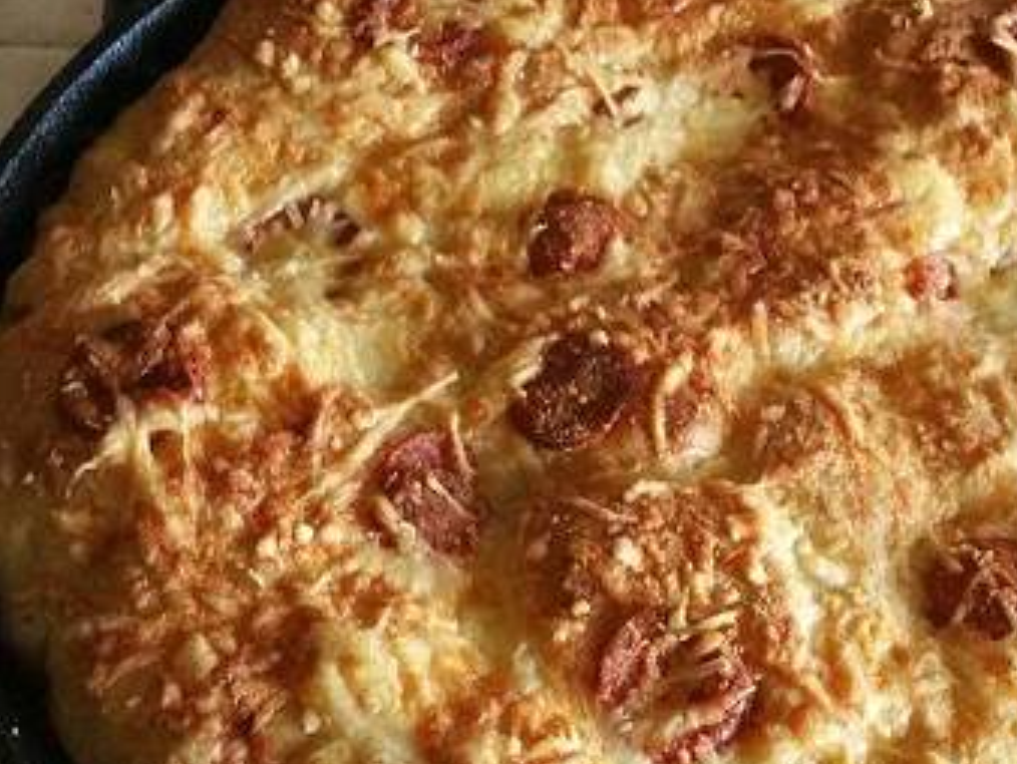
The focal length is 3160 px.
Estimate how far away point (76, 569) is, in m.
0.606
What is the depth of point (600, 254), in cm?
64.0
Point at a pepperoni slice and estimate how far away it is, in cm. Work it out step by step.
Location: (130, 368)
Edges: (58, 398), (203, 338)
Size in the image = √((203 - 58)² + (398 - 338)²) = 157 px
True size ≈ 3.1 cm
Depth = focal length × true size / size in the image = 3160 × 3.1 / 157 = 62.4 cm
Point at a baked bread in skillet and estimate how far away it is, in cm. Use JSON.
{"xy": [702, 473], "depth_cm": 61.8}
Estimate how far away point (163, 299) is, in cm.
62.8
